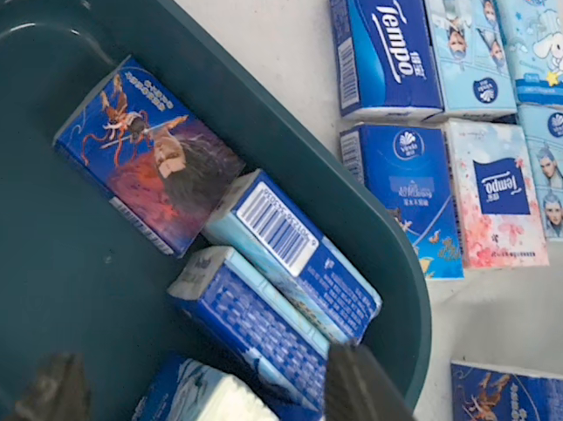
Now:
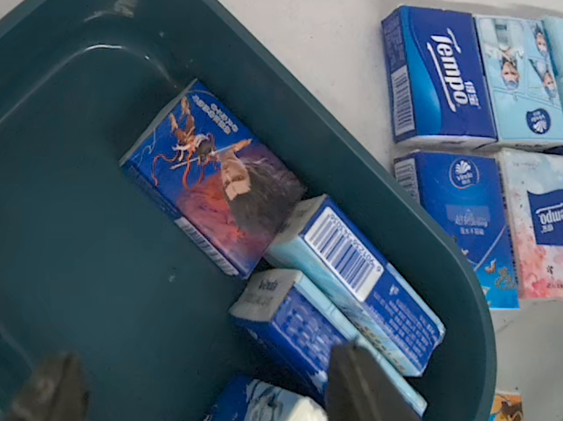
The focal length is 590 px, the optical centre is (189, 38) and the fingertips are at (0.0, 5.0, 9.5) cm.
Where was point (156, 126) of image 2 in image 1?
[86, 105]
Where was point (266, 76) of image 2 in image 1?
[199, 52]
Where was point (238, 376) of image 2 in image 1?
[173, 357]
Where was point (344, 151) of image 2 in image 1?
[279, 126]
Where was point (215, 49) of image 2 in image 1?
[147, 24]
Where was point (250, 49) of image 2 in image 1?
[179, 22]
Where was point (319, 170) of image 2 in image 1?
[255, 146]
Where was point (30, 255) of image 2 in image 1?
out of view
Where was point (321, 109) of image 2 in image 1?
[256, 84]
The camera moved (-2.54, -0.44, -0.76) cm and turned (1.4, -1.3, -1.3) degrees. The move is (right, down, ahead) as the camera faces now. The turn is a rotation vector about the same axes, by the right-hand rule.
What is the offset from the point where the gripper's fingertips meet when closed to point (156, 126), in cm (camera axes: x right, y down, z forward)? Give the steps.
In image 1: (86, 105)
Lens distortion: small
With the camera's turn undone = (86, 105) rotated by (-1.4, 1.3, 1.3) degrees = (98, 117)
Parallax in x = 98 - 156 = -58 px
Pixels from centre = 98 - 189 = -91 px
Depth = (focal length × move right - pixels from centre × move ahead) / parallax = (590 × (-2.54) - (-91) × (-0.76)) / (-58) = (-1498.6 - 69.16) / (-58) = -1567.76 / (-58) = 27.0 cm
Right of the camera ≈ -1.5 cm
Down from the camera ≈ 3.8 cm
Offset = (right, down, depth) - fingertips = (-1.5, 3.8, 27.0) - (0.0, 5.0, 9.5) = (-1.5, -1.2, 17.5) cm
Between the fingers? no
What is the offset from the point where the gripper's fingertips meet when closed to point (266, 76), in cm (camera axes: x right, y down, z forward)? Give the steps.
In image 1: (199, 52)
Lens distortion: small
With the camera's turn undone = (199, 52) rotated by (-1.4, 1.3, 1.3) degrees = (212, 67)
Parallax in x = 212 - 266 = -54 px
Pixels from centre = 212 - 189 = 23 px
Depth = (focal length × move right - pixels from centre × move ahead) / parallax = (590 × (-2.54) - 23 × (-0.76)) / (-54) = (-1498.6 - (-17.48)) / (-54) = -1481.12 / (-54) = 27.4 cm
Right of the camera ≈ 3.6 cm
Down from the camera ≈ 1.6 cm
Offset = (right, down, depth) - fingertips = (3.6, 1.6, 27.4) - (0.0, 5.0, 9.5) = (3.6, -3.4, 17.9) cm
Between the fingers? no
